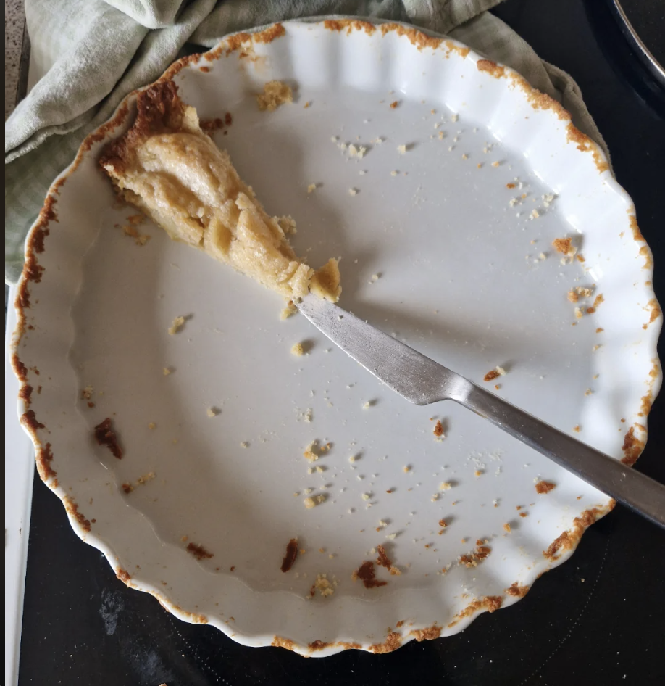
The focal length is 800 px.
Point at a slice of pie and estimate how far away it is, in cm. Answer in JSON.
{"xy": [206, 196], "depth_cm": 35.5}
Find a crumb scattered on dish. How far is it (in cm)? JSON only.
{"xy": [108, 437], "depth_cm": 35.5}
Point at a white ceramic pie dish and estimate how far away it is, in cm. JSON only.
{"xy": [270, 390], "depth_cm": 36.0}
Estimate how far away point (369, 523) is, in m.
0.356
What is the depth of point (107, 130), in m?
0.351
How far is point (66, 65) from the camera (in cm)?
35.3
